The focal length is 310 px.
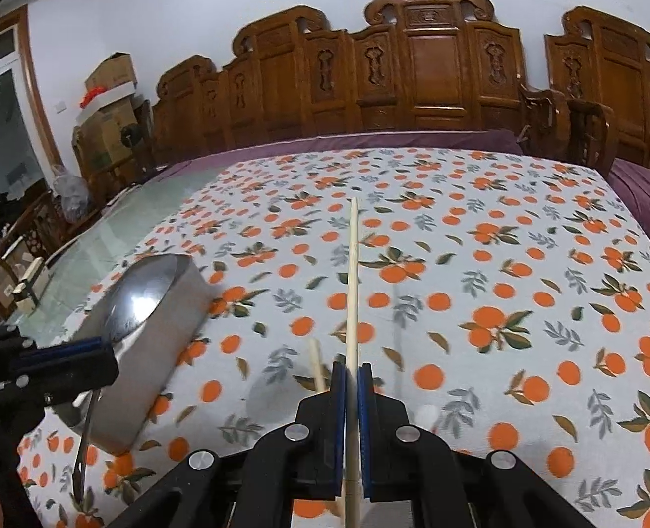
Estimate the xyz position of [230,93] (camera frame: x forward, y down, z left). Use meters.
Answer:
(1.392, -0.915, 0.514)

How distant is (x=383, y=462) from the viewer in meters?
0.065

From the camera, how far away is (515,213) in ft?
1.075

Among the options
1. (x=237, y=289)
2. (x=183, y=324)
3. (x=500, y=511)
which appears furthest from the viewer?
(x=237, y=289)

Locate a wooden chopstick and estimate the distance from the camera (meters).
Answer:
(353, 281), 0.159 meters

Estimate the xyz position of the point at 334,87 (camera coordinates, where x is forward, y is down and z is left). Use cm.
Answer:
(117.2, -77.1, -2.5)

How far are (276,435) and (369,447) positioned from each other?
0.026 meters

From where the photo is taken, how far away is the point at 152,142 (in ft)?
5.784

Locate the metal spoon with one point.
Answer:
(130,306)

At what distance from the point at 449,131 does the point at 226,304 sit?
1057mm

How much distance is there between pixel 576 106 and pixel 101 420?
3.436 ft

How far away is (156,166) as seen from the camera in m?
1.829

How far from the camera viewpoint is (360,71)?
3.596 ft

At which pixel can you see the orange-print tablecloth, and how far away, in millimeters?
(502, 261), 266 millimeters

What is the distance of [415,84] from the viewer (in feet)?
3.363

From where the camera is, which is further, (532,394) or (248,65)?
(248,65)

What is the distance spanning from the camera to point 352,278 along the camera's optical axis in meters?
0.160

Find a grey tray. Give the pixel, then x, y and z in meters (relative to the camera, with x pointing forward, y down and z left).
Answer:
(155, 375), at (0.227, 0.093, 0.152)

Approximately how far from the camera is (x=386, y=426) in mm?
80

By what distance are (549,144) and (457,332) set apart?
58.4 centimetres

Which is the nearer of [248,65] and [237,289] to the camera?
[237,289]
